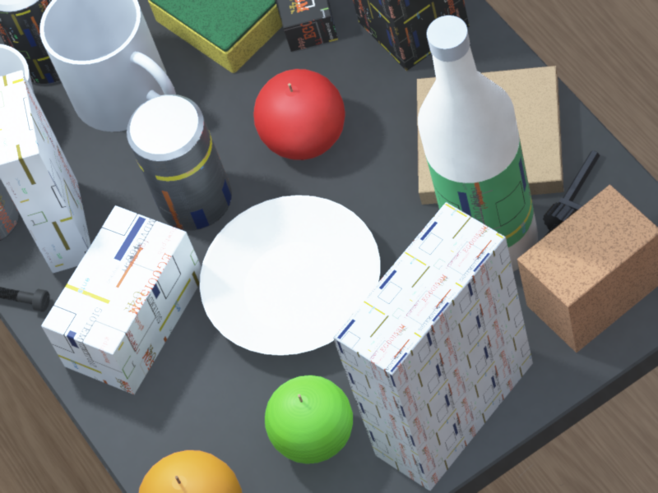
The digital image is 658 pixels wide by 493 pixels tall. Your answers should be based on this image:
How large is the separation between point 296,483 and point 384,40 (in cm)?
42.7

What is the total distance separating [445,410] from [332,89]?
13.63 inches

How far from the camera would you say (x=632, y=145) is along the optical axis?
3.030m

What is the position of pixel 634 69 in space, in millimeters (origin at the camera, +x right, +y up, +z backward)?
(396, 230, -3089)

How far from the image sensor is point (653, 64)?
10.129 ft

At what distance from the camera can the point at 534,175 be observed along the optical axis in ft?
6.634

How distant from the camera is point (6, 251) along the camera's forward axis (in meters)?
2.102

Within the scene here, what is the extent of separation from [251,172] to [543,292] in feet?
1.045

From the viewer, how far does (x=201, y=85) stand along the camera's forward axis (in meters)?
2.156

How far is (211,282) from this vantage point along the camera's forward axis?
2.024 meters

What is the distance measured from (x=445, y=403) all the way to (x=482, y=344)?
0.176ft

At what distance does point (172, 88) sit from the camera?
2.082 meters

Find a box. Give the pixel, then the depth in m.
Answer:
[123, 299], 1.967 m

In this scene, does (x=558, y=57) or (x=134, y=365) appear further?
(x=558, y=57)

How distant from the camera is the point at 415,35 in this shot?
209.5cm

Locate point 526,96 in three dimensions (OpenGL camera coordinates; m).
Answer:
(0.171, 0.130, -2.064)

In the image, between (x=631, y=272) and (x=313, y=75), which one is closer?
(x=631, y=272)

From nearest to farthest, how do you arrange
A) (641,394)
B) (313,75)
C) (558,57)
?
(313,75) < (641,394) < (558,57)
